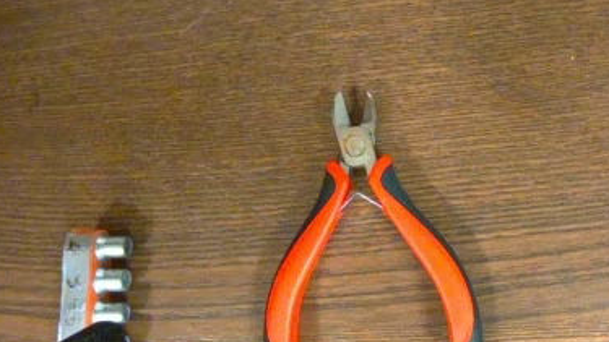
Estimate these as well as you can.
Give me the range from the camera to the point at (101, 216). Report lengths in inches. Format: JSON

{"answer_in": 9.0}

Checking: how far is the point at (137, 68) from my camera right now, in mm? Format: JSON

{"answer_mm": 233}

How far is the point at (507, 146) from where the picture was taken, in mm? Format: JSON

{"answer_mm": 187}

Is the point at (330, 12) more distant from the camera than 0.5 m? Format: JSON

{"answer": false}

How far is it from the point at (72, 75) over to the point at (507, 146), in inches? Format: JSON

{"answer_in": 7.3}

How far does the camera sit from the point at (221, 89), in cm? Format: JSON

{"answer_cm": 22.1}

